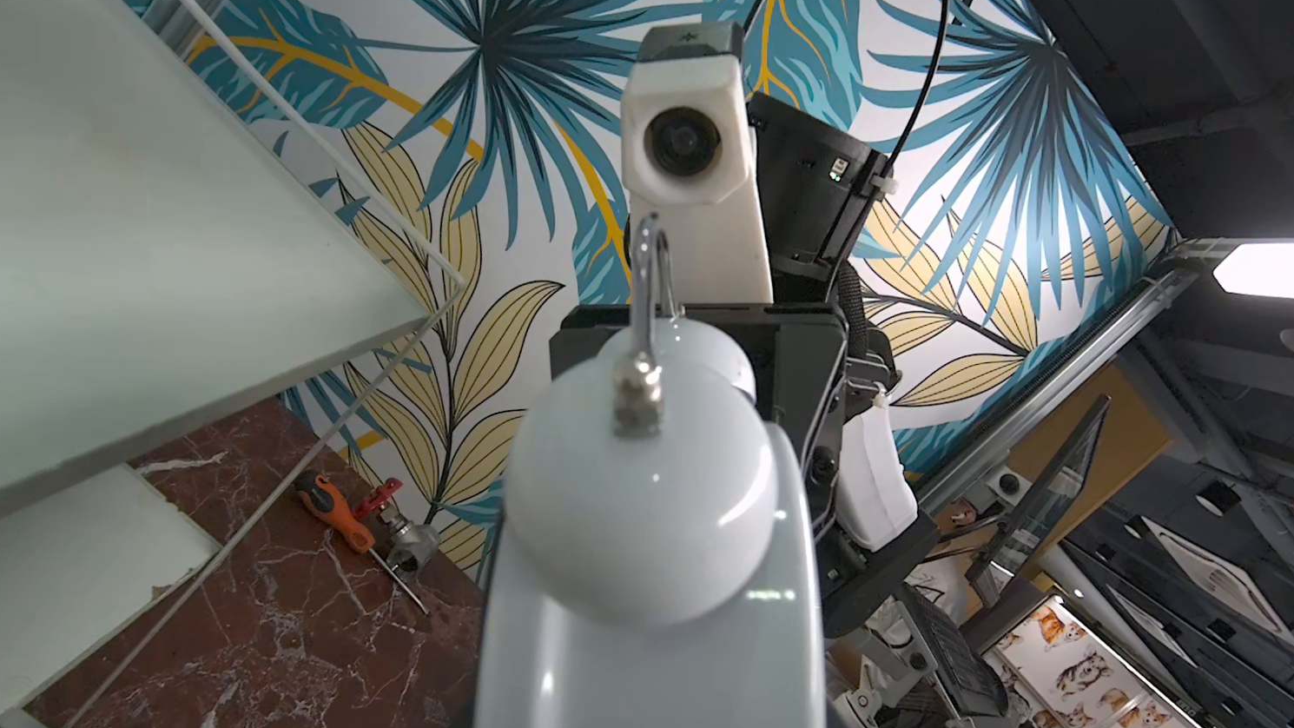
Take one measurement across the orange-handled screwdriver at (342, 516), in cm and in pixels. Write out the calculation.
True size ≈ 10.1 cm
Edge pixels: (299, 478), (374, 544)
Size in pixels = sqrt((374 - 299)^2 + (544 - 478)^2) = 100 px
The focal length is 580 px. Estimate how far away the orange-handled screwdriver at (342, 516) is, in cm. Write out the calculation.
Distance from the camera = focal length * true size / size in pixels = 580 * 10.1 / 100 = 58.6 cm
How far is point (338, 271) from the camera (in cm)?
25.2
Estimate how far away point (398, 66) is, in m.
0.677
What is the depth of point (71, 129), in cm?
17.3
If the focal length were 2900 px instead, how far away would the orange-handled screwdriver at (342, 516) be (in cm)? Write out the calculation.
Distance from the camera = focal length * true size / size in pixels = 2900 * 10.1 / 100 = 292.9 cm
